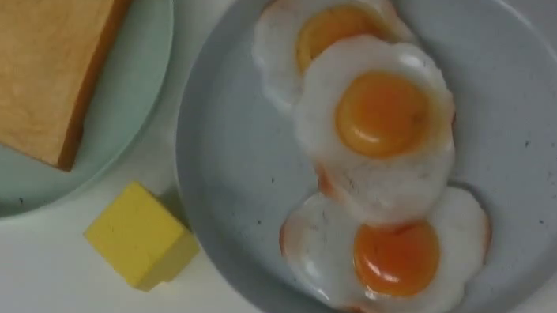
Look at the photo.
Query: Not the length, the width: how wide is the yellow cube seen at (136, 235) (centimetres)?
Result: Roughly 4.5 cm.
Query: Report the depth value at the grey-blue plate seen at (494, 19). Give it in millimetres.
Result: Roughly 328 mm.
